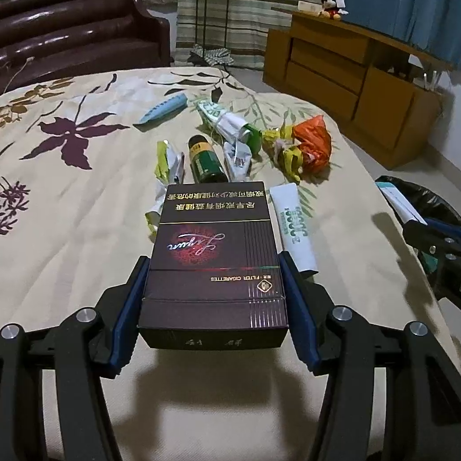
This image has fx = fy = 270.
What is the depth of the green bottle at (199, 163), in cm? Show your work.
True size: about 2.5 cm
Opposite edges: (190, 168), (216, 155)
Size in pixels = sqrt((216 - 190)^2 + (168 - 155)^2) = 29 px
Distance = focal length * true size / size in pixels = 270 * 2.5 / 29 = 23.3 cm
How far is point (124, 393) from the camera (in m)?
0.107
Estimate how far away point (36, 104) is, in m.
0.350
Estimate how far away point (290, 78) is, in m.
1.865
